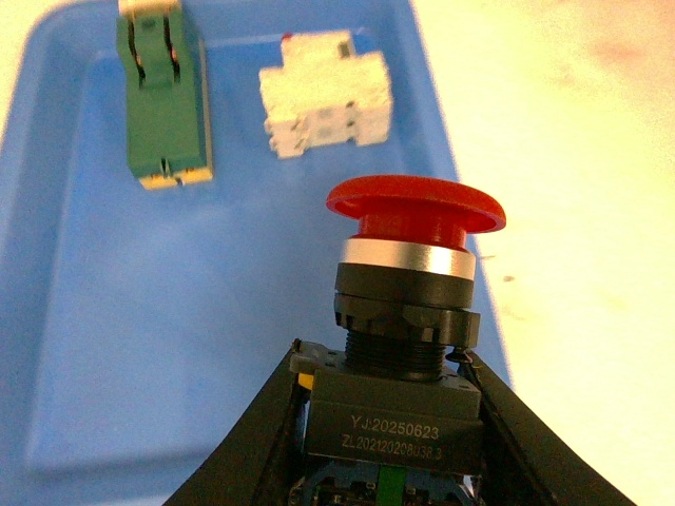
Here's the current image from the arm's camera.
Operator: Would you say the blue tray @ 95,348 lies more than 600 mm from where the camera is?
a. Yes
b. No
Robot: b
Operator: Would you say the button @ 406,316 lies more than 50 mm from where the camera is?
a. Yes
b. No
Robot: a
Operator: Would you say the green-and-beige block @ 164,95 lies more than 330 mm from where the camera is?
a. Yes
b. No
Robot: b
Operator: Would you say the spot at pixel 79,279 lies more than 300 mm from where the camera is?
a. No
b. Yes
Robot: a
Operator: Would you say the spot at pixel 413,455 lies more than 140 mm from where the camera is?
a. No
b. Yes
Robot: a
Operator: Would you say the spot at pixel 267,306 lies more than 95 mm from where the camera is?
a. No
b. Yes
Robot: b
